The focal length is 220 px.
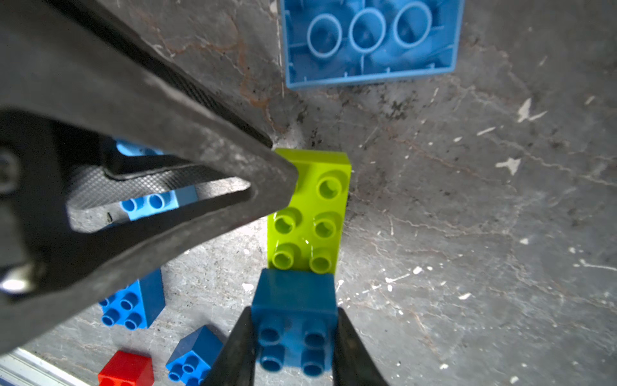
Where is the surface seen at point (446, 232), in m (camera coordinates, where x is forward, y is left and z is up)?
(0.128, -0.088, -0.021)

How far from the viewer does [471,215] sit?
12.3 cm

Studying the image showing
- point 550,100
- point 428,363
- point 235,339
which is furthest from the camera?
point 428,363

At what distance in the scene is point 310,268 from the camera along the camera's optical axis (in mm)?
95

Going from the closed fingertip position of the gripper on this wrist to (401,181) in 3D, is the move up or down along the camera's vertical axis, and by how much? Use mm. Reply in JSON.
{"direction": "up", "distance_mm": 57}

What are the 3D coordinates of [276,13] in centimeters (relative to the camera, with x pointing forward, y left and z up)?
(10.0, 1.0, 7.8)

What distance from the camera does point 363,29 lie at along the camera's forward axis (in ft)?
0.273

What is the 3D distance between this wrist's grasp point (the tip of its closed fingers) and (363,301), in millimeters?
72

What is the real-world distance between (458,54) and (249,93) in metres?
0.100

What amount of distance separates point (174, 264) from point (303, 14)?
0.519 feet

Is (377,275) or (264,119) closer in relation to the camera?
(264,119)

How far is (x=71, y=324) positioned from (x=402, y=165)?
11.21 inches

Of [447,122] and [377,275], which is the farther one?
[377,275]

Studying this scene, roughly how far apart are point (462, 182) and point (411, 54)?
71 millimetres

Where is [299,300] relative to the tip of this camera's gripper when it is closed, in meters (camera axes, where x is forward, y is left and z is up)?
(-0.014, 0.000, 0.013)

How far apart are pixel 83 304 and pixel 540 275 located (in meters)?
0.219

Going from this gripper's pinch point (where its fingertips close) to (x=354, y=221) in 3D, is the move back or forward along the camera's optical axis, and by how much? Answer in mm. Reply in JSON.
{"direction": "forward", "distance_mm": 35}

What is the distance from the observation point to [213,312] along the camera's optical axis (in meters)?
0.164

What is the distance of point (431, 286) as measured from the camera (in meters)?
0.140

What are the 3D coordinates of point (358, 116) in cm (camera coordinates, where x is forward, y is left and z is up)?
(11.1, -3.1, 3.7)

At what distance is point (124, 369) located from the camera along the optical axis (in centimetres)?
17.8

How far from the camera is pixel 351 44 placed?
0.083 metres

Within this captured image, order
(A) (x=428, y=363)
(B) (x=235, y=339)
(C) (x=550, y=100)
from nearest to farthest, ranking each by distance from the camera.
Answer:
(B) (x=235, y=339) → (C) (x=550, y=100) → (A) (x=428, y=363)

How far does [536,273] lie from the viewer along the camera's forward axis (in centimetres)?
13.1

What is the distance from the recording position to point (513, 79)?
10.0 cm

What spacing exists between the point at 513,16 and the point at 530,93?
3.3 cm

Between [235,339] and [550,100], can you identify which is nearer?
[235,339]
